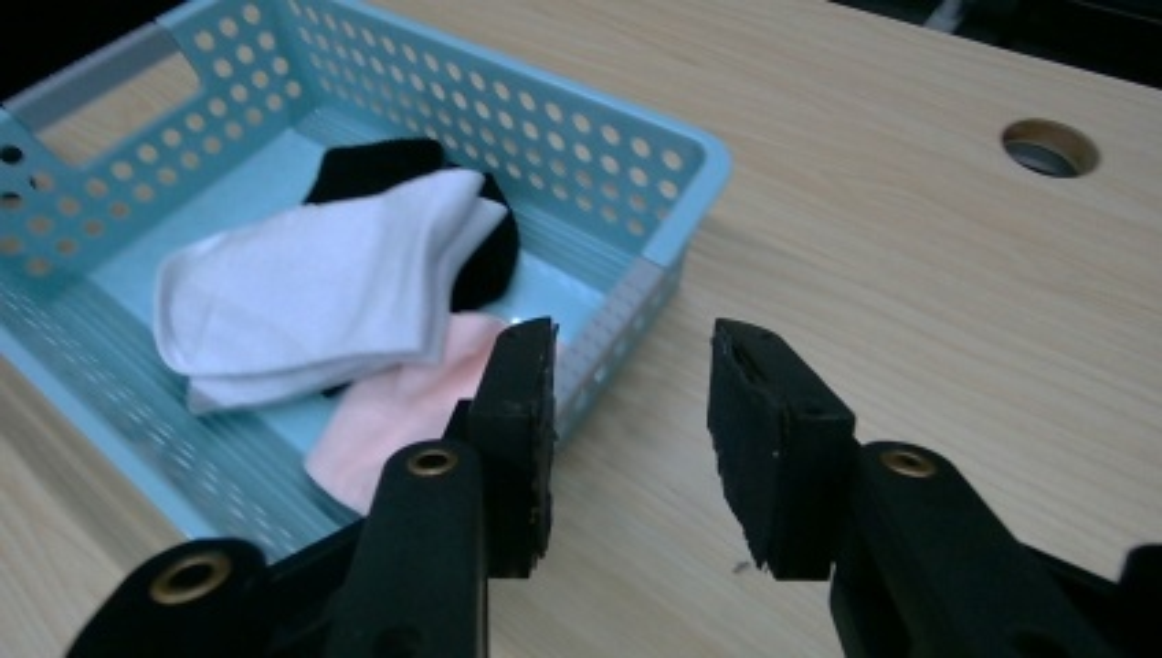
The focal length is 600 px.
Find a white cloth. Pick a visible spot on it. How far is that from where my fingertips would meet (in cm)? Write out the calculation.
Where the fingertips would meet: pixel (626, 374), depth ≈ 11.2 cm
White cloth: pixel (300, 302), depth ≈ 26.4 cm
Forward = object depth - fingertip depth = 26.4 - 11.2 = 15.2 cm
Right of the fingertips ≈ -13.3 cm
Down from the fingertips ≈ -2.0 cm
Distance = √(forward² + right² + down²) = √(15.2² + (-13.3)² + (-2.0)²) = 20.3 cm
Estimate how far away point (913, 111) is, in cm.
35.2
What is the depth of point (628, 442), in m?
0.25
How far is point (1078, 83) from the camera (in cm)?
35.7
